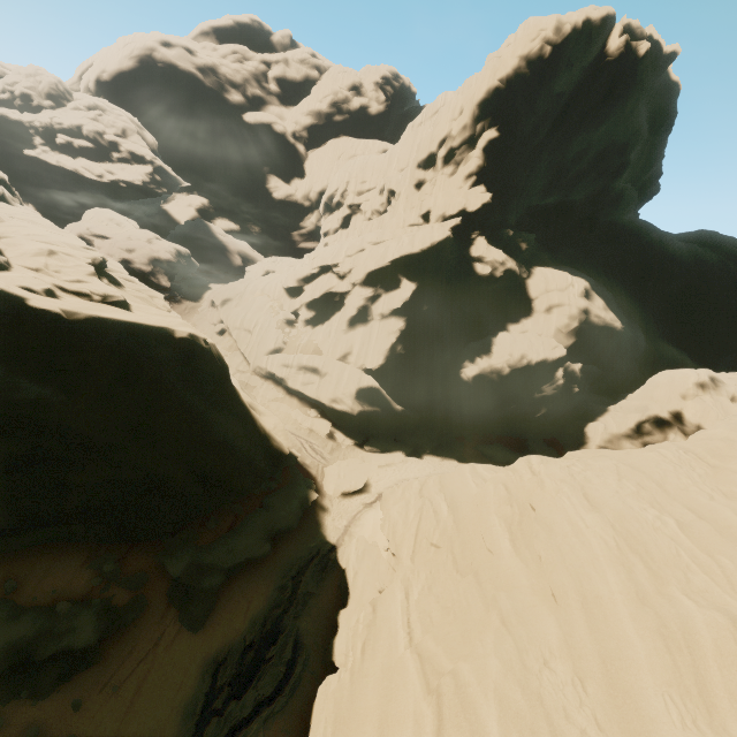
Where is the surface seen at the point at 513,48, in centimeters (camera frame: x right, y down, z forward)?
(1400, -3095, 3569)

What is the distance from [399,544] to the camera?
17.1 m

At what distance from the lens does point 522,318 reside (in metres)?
35.1

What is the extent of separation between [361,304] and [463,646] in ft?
95.0

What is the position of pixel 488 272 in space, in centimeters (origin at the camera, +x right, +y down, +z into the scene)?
(1138, -909, 3484)

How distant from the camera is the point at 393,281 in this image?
111 ft

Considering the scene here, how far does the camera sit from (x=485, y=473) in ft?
65.0

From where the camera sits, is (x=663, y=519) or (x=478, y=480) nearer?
(x=663, y=519)

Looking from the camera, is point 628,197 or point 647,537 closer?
point 647,537

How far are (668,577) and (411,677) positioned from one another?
7360 millimetres

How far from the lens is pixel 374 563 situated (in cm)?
1933

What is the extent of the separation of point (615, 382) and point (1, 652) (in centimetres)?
4608

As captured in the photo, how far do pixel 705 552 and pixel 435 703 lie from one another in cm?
879

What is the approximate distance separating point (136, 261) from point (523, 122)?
47164 mm

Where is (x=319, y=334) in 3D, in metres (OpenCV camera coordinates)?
(-4.91, -3.41, 36.97)

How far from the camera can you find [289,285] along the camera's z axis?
40875mm

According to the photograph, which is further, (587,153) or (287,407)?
(587,153)

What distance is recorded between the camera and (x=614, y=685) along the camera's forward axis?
26.1 ft

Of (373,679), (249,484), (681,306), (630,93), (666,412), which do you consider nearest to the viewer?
(373,679)

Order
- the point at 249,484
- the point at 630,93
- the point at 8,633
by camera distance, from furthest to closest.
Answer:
the point at 630,93 > the point at 249,484 > the point at 8,633

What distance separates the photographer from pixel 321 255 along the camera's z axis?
136 ft

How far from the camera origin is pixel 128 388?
14859mm

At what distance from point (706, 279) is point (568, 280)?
21773 mm
